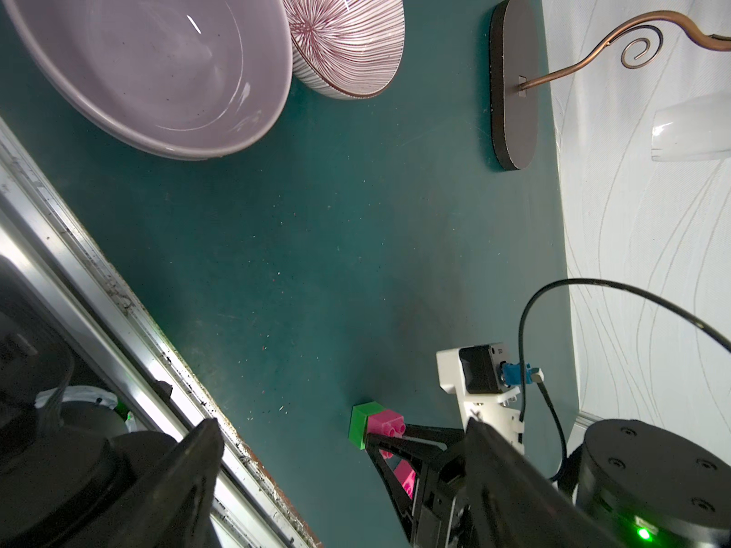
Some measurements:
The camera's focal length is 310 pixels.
front-most of the point at 328,449, the point at 561,207: The point at 328,449
camera range to the green brick at 362,423: 30.0cm
viewer distance to the point at 87,237: 16.0cm
the point at 397,105 range from camera: 31.9cm
viewer distance to the point at 166,58: 17.0cm
spatial distance the green brick at 362,423 to the point at 87,237: 25.7cm
